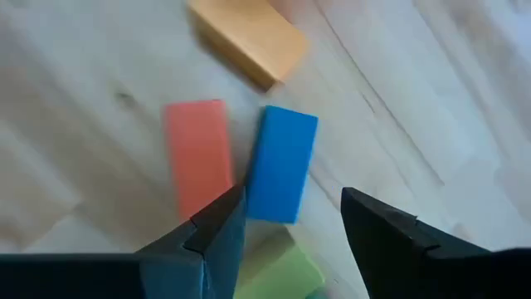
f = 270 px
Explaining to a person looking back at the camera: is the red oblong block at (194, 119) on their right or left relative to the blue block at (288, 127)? right
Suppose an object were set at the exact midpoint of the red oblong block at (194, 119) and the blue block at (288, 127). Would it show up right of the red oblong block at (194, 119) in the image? yes
